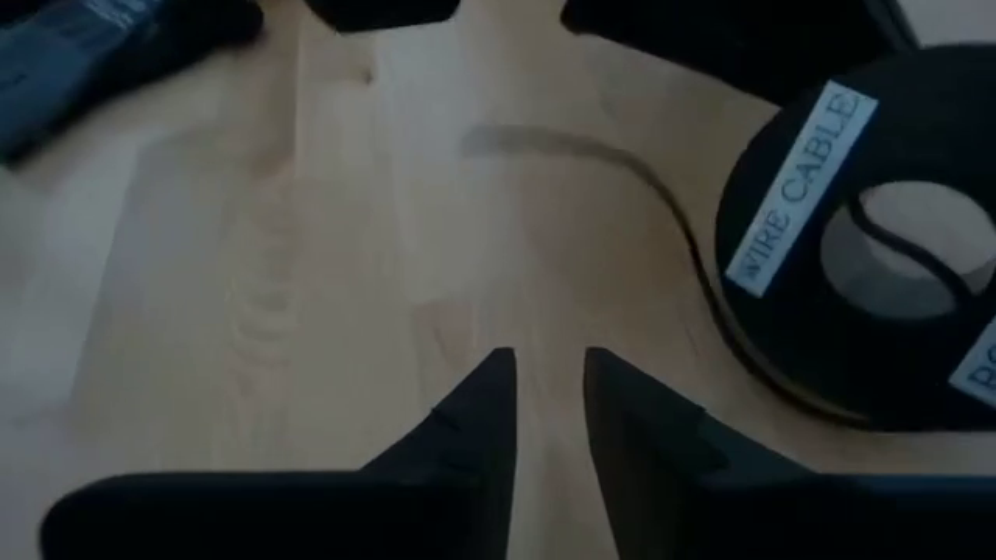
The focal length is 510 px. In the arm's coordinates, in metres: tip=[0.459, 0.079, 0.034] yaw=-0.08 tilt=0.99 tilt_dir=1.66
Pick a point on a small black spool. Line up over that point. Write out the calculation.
Small black spool: pixel (872, 257)
Spot straight below the gripper: (571, 417)
Offset right in the picture ≈ 0.084 m
Offset up in the picture ≈ 0.036 m
Picture right, in the arm's axes = (cos(yaw), sin(yaw)) = (cos(-0.08), sin(-0.08)) = (0.997, -0.080)
Picture up, in the arm's axes = (-sin(yaw), cos(yaw)) = (0.080, 0.997)
Move = offset right * picture right + offset up * picture up = 0.084 * (0.997, -0.080) + 0.036 * (0.080, 0.997) = (0.087, 0.029) m
Goal = tip + move = (0.459, 0.079) + (0.087, 0.029) = (0.546, 0.108) m
Distance to move = sqrt(0.087^2 + 0.029^2) = 0.092 m
Already lined up (within 0.02 m)? 0.092 >= 0.02, so no
